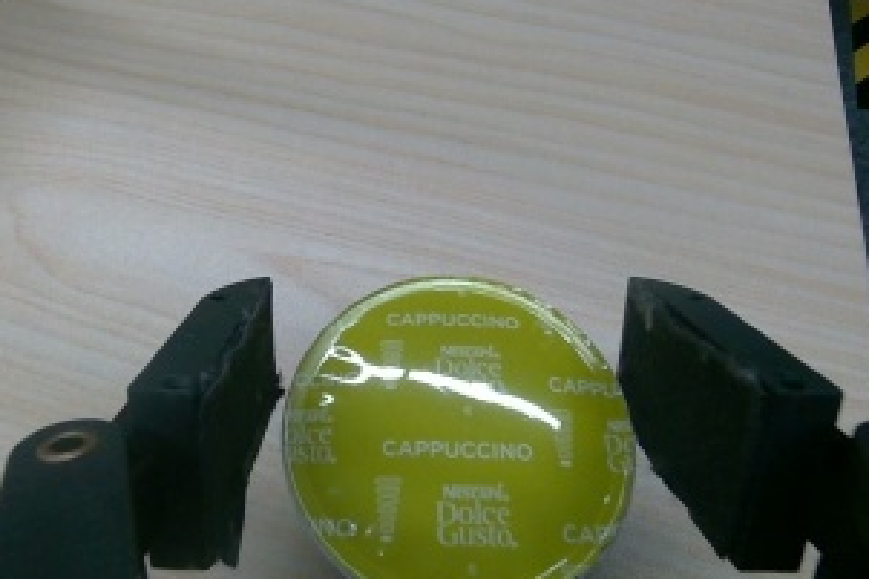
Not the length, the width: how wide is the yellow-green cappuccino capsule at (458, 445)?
4.6 cm

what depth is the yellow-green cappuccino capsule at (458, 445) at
8.2 cm

